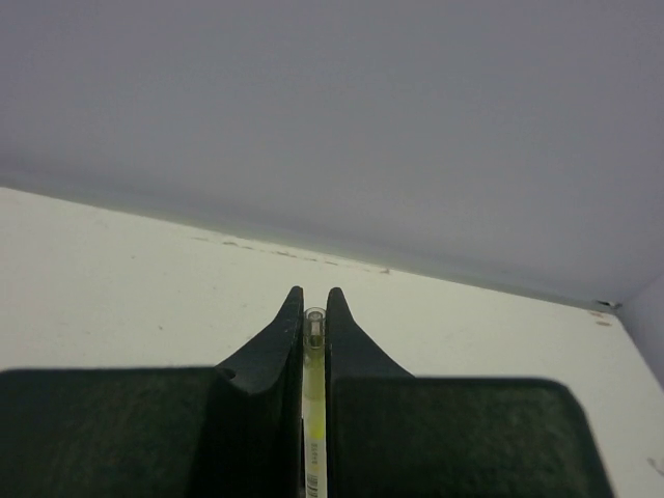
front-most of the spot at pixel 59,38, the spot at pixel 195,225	the spot at pixel 59,38
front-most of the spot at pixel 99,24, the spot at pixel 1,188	the spot at pixel 99,24
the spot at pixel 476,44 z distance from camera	432 mm
